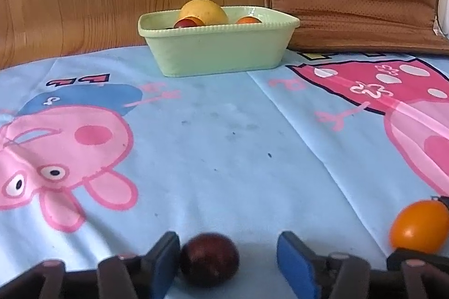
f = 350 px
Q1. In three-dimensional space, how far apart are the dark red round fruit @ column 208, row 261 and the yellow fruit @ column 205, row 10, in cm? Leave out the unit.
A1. 34

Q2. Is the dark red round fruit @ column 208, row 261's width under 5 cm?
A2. yes

